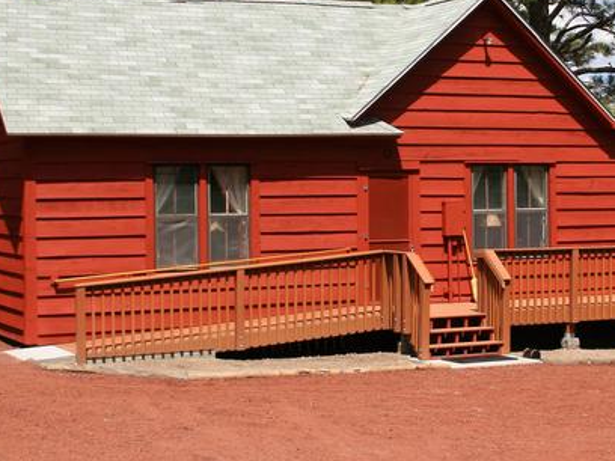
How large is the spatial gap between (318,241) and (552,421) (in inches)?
300

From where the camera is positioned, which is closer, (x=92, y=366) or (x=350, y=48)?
(x=92, y=366)

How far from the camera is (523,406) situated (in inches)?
561

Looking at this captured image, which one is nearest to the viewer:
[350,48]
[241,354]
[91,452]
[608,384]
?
[91,452]

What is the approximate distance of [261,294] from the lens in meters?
18.6

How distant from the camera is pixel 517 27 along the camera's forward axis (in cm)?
2134

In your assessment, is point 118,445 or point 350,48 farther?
point 350,48

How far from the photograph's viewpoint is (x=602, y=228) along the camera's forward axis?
22.3 meters

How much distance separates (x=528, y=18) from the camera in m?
38.1

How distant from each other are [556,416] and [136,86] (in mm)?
9124

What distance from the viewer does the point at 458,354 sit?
61.3 feet

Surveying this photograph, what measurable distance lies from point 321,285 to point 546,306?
3.78m

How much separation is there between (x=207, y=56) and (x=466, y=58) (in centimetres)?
434

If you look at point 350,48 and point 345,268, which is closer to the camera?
point 345,268

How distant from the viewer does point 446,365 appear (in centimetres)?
1751

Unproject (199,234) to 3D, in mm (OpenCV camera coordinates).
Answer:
(-1646, 55, 19525)

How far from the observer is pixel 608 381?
16.2 metres

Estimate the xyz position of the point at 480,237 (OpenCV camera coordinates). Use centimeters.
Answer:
(292, 12, 2125)

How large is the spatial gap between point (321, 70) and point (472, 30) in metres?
2.64

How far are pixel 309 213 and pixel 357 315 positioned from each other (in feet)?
7.53

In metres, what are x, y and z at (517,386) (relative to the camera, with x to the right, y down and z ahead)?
(2.62, 1.95, 15.73)

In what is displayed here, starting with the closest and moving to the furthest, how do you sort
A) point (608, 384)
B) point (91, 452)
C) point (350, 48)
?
point (91, 452) → point (608, 384) → point (350, 48)

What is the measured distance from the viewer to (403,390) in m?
15.2
